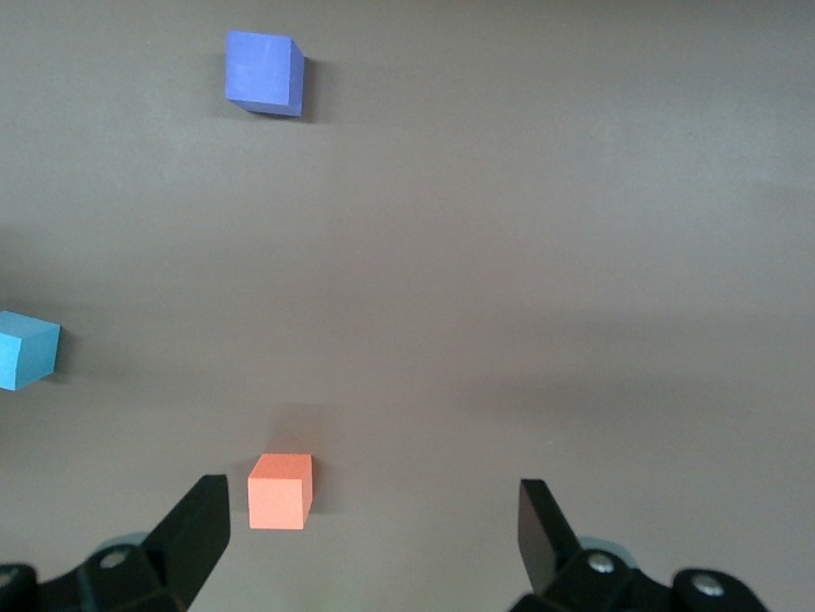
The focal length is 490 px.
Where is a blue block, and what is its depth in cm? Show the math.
Location: (264, 63)
Edges: (226, 71), (303, 75)
Span in pixels = sqrt((303 - 226)^2 + (75 - 71)^2) = 77 px
Physical span: about 7.4 cm
Distance = focal length * physical span / span in pixels = 490 * 7.4 / 77 = 47.1 cm
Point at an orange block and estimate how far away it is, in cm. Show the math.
Location: (282, 494)
Edges: (280, 454), (280, 528)
Span in pixels = 528 - 454 = 74 px
Physical span: about 8.2 cm
Distance = focal length * physical span / span in pixels = 490 * 8.2 / 74 = 54.3 cm
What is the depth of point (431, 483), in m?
0.609
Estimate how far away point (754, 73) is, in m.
0.521
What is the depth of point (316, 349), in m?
0.572
